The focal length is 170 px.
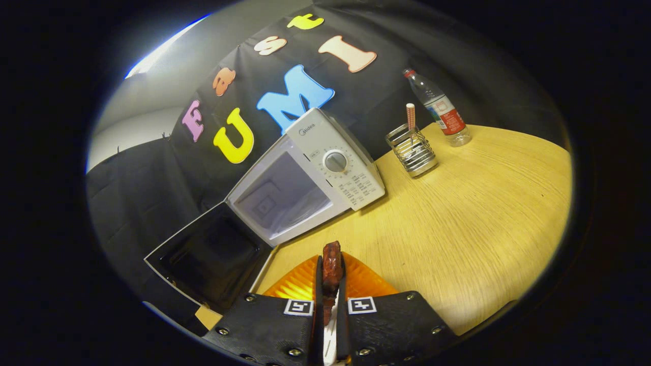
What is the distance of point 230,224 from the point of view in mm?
399

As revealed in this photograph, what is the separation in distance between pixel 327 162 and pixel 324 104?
0.487 meters

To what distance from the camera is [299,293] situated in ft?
0.260

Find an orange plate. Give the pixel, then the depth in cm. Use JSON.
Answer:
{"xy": [300, 284], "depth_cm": 8.9}

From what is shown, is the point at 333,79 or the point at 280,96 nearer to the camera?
the point at 333,79

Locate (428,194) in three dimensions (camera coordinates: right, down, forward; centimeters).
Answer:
(15.6, 0.9, 23.3)

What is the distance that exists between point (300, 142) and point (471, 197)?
0.293m

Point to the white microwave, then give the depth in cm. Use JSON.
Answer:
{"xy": [310, 172], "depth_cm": 31.4}

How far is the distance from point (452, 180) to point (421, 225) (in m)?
0.104

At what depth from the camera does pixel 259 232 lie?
452mm

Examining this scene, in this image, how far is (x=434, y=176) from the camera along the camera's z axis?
0.260m

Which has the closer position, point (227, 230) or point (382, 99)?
point (227, 230)

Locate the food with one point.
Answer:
(332, 269)

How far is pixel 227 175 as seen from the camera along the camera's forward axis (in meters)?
0.867

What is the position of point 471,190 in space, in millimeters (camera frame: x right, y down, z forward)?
(191, 2, 165)

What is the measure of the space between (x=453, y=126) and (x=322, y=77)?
1.966ft

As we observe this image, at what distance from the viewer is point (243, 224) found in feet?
1.441

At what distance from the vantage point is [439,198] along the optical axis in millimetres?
207

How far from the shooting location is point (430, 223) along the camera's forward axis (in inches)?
7.23
